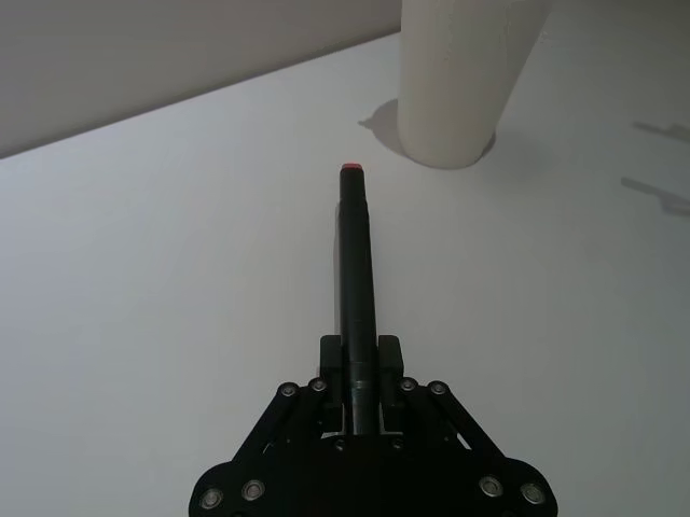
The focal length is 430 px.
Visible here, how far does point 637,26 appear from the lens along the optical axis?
481 millimetres

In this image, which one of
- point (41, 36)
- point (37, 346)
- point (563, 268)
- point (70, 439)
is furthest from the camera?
point (41, 36)

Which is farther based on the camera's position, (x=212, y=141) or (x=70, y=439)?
(x=212, y=141)

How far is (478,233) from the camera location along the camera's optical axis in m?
0.250

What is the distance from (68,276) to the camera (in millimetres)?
219

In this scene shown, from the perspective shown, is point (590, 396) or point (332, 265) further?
point (332, 265)

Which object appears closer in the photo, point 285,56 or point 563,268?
point 563,268

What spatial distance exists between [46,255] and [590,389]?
279 millimetres

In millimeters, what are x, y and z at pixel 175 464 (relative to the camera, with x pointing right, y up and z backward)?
(-65, -79, -162)

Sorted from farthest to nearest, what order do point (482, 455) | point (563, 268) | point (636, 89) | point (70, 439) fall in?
point (636, 89), point (563, 268), point (70, 439), point (482, 455)

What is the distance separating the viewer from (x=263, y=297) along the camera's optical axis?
21.5 cm

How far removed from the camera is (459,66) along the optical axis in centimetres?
22.7

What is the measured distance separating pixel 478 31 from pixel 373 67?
19.1 centimetres

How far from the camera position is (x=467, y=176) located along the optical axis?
28.4 centimetres

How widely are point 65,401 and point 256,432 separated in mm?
98

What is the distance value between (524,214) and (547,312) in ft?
0.239

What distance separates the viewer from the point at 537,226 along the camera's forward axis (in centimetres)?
25.5

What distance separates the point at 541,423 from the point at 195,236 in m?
0.197

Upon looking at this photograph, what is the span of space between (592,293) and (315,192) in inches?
6.60

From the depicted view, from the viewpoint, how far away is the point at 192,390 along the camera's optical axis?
7.15 inches

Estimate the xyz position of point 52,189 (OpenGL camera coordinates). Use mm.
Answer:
(-182, 45, -262)

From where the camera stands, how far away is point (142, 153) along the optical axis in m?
0.289

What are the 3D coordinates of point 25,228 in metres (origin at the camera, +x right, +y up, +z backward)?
(-0.181, 0.018, -0.239)
